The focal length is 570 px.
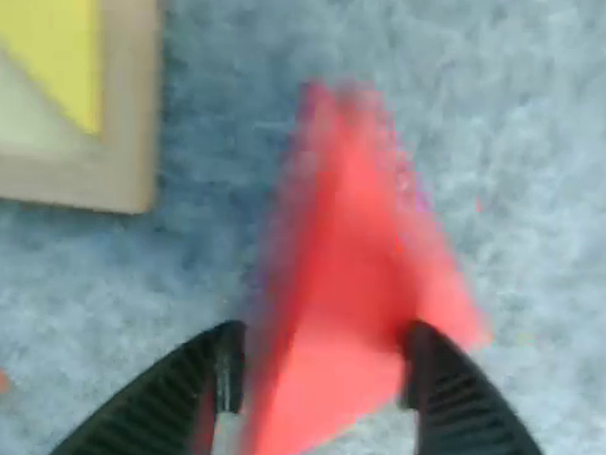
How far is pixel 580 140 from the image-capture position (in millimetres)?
120

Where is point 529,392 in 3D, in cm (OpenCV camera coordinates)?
(5.6, 4.1, 14.2)

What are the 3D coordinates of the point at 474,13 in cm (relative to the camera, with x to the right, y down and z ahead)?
(3.3, -4.1, 11.1)

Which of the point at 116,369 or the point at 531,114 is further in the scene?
the point at 116,369

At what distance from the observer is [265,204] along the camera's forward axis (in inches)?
4.95

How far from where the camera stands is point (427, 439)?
9.0cm

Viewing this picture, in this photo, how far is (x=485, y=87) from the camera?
0.381 feet

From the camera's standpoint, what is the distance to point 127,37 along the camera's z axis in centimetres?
10.6

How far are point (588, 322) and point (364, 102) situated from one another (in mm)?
75

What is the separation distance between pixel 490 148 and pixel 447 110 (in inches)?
0.49

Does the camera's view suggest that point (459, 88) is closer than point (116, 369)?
Yes

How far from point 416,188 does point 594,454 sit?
3.42 inches

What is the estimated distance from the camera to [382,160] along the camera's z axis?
4.79 inches

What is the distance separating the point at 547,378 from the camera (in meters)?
0.141

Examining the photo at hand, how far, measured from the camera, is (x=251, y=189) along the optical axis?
12.5 cm

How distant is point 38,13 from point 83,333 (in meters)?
0.074

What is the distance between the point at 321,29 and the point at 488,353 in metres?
0.085

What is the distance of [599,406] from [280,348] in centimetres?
8.1

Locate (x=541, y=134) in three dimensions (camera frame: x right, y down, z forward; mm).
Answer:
(49, -19, 120)

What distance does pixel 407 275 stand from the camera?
12.9cm
